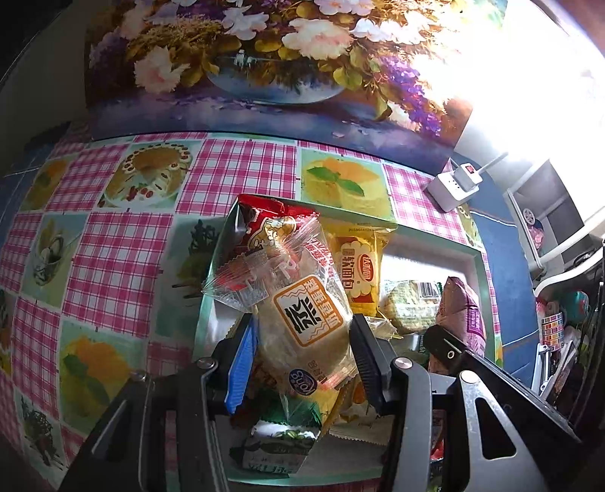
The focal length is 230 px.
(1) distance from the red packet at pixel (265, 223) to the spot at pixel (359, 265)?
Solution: approx 7 centimeters
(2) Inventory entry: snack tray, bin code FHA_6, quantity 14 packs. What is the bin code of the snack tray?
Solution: The bin code of the snack tray is FHA_6.
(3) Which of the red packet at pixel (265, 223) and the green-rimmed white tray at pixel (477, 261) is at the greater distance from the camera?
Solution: The green-rimmed white tray is the more distant one.
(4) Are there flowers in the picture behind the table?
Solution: Yes, the picture shows flowers in a vase.
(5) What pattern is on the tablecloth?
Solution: Pink and white checks with food pictures
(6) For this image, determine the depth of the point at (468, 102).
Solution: It's 21 centimeters away.
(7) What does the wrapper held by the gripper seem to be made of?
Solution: It seems to be made of clear plastic with printed labels.
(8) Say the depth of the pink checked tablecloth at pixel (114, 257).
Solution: 18 centimeters or so.
